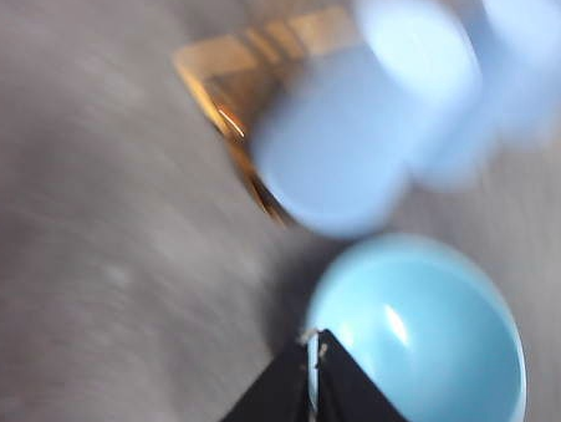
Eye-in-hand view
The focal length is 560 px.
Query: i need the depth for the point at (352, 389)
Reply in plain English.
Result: 9.3 cm, roughly.
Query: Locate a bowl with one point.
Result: (428, 344)
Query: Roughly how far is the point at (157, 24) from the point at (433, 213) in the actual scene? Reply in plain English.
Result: Straight line: 23.1 cm.
